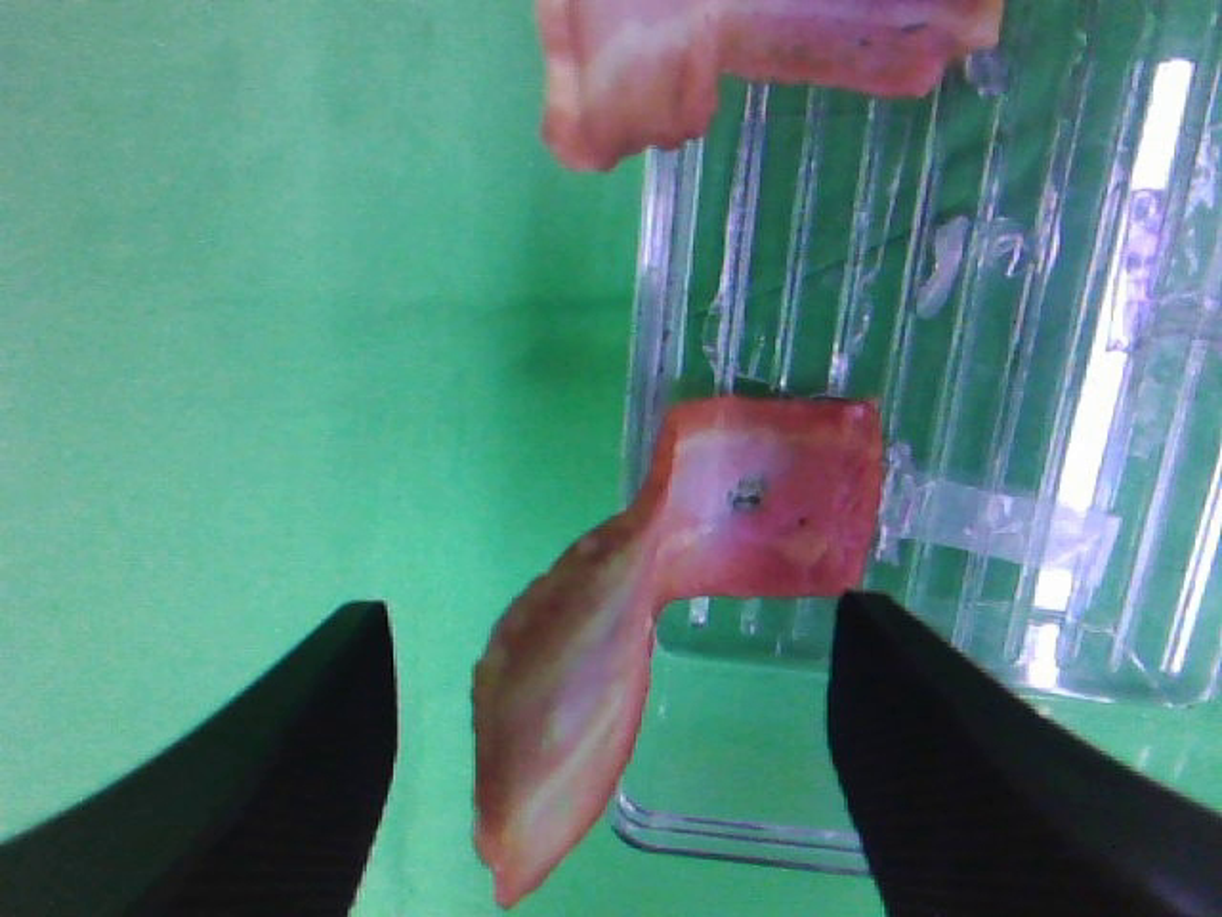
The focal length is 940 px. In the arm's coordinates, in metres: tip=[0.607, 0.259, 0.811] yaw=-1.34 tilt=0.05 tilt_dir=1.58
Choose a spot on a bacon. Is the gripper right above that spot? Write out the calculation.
Bacon: at (757, 501)
Spot straight below the gripper: (608, 640)
Error right in the image ~ 0.028 m
Error up in the image ~ -0.010 m, ignoring height (the point only appears above the landing spot because of the viewpoint)
Image right, in the arm's axes = (cos(yaw), sin(yaw)) = (cos(-1.34), sin(-1.34)) = (0.229, -0.973)
Image up, in the arm's axes = (-sin(yaw), cos(yaw)) = (0.973, 0.229)
Move = error right * image right + error up * image up = 0.028 * (0.229, -0.973) + (-0.010) * (0.973, 0.229) = (-0.003, -0.030) m
Target = tip + move = (0.607, 0.259) + (-0.003, -0.030) = (0.604, 0.229) m
Distance to move = sqrt((-0.003)**2 + (-0.030)**2) = 0.030 m
Lined up (within 0.02 m)? 0.030 >= 0.02, so no
